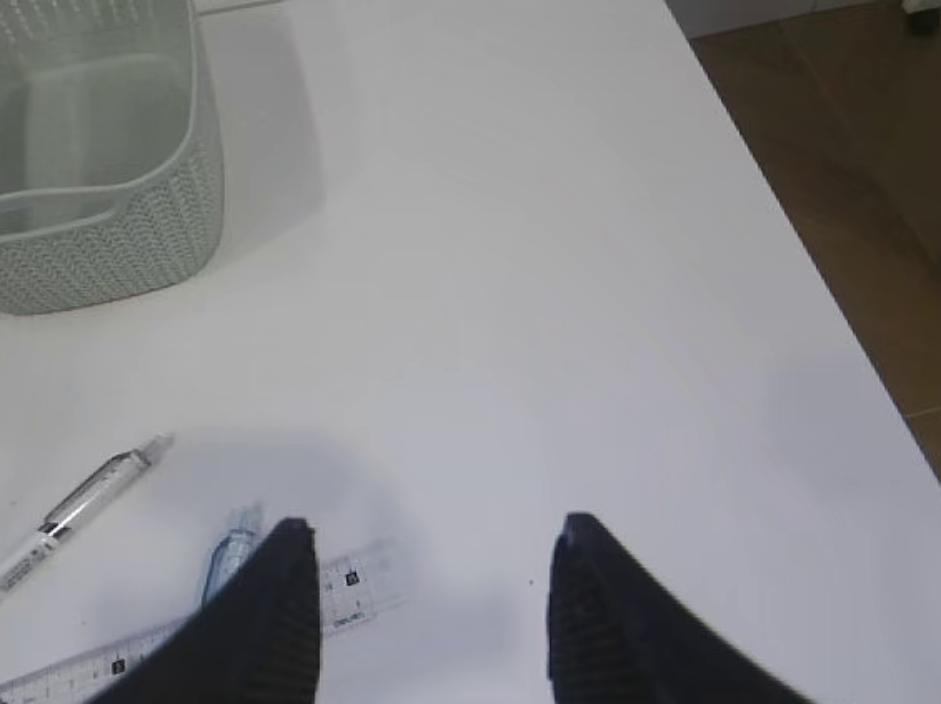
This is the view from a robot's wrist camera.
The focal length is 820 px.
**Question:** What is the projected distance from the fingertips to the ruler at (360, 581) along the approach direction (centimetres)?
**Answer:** 18

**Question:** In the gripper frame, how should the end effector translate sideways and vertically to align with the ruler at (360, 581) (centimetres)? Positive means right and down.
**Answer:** (-3, 16)

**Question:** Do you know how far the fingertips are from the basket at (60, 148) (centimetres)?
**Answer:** 44

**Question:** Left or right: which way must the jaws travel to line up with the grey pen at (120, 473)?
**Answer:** left

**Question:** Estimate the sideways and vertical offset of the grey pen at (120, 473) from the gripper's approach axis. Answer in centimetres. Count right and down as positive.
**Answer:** (-13, 12)

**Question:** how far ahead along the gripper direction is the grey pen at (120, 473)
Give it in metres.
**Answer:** 0.22

